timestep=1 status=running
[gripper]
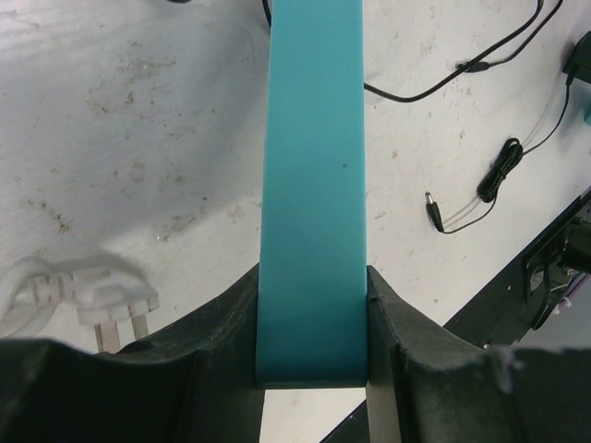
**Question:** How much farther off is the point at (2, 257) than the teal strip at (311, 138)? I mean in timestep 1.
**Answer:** Approx. 0.052 m

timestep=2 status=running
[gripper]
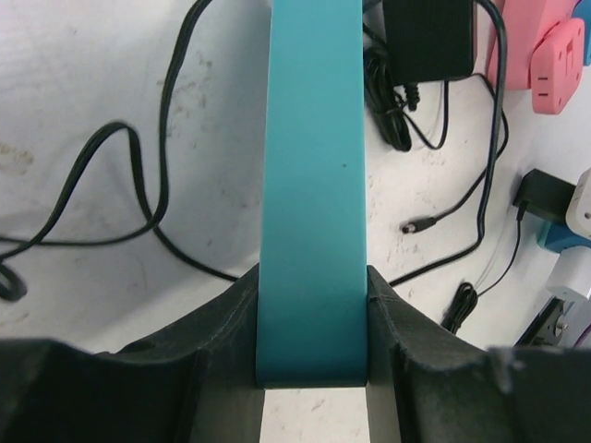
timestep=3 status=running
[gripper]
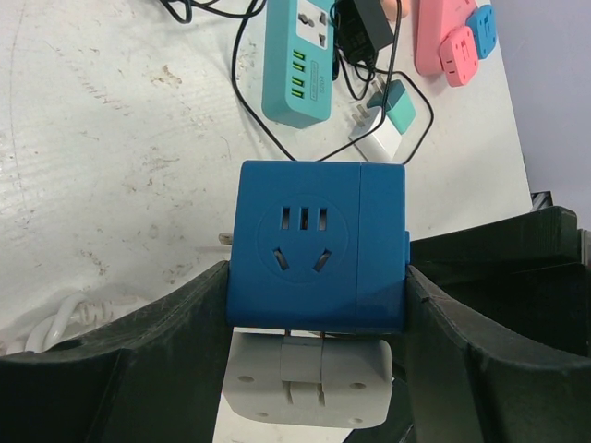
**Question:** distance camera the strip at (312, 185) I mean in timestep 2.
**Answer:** Approx. 0.119 m

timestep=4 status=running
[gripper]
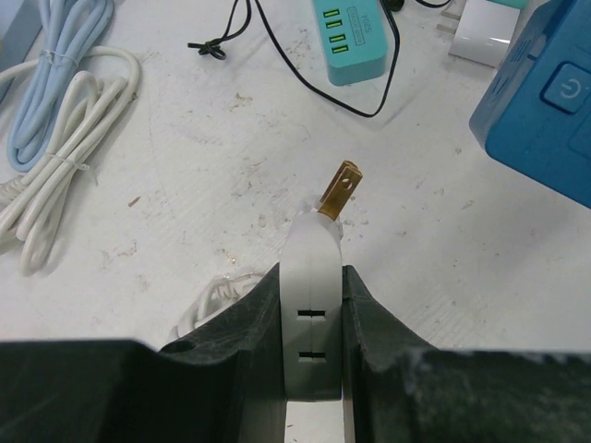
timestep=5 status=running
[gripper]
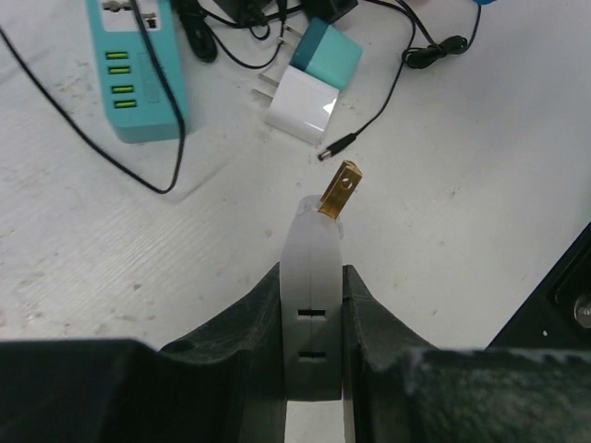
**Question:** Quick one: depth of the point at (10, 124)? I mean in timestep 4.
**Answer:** Approx. 0.376 m

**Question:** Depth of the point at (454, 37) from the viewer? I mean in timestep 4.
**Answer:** Approx. 0.306 m

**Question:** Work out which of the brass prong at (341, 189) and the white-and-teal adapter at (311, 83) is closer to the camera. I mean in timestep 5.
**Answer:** The brass prong

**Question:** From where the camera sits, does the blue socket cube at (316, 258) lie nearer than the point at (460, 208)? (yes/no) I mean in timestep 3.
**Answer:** Yes

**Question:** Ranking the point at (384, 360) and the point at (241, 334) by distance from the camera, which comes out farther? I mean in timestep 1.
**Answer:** The point at (241, 334)

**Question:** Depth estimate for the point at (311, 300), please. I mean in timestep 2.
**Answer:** Approx. 0.112 m

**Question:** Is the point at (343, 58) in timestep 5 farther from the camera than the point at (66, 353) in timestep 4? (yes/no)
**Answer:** Yes

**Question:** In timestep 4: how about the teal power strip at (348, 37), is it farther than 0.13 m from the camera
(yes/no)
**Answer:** Yes

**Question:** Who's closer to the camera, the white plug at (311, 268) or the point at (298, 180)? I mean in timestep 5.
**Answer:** The white plug at (311, 268)

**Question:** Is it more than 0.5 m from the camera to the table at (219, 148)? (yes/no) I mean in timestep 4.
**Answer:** No

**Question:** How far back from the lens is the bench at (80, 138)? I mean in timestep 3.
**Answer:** Approx. 0.248 m

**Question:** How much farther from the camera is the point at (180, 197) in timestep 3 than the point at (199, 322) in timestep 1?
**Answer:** 0.193 m

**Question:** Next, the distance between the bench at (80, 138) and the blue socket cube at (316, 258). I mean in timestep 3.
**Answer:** Approx. 0.188 m

